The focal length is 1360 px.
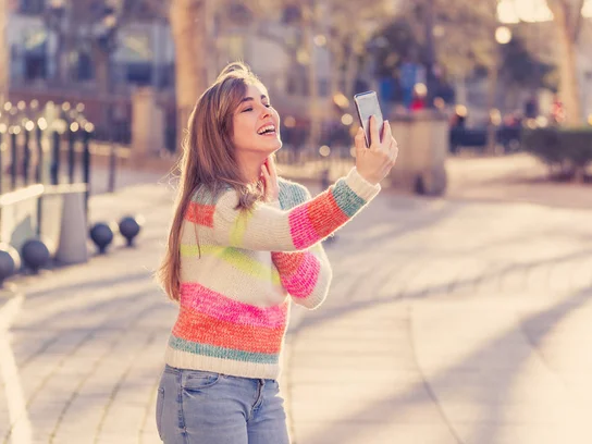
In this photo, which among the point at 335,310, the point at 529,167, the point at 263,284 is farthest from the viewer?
the point at 529,167

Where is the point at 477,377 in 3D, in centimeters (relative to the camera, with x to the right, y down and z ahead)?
(97, 83, 724)

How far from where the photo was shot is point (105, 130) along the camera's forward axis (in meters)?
30.6

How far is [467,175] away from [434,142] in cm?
677

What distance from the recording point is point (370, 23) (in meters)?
58.4

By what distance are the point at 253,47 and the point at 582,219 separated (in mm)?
47744

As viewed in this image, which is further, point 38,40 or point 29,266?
point 38,40

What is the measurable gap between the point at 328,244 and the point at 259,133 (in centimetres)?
1025

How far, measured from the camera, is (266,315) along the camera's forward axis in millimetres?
3601

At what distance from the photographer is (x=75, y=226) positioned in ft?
38.8

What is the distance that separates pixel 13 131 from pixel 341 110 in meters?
24.2

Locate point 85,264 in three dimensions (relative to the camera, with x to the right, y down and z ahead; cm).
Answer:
(-182, 37, 1171)

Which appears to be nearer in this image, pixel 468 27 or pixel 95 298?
pixel 95 298

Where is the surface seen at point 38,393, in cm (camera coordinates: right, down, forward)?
(-125, 83, 658)

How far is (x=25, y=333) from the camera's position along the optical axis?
8.19 metres

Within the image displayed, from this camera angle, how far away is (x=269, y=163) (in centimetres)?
373

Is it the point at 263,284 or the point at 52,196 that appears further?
the point at 52,196

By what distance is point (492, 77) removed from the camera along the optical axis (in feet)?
165

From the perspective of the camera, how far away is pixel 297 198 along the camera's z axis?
12.6 feet

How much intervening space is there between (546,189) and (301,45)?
36.8 m

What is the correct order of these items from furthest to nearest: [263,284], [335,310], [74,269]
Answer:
[74,269] → [335,310] → [263,284]

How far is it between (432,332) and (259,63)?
56.4 m

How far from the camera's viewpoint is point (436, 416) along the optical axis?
631 centimetres
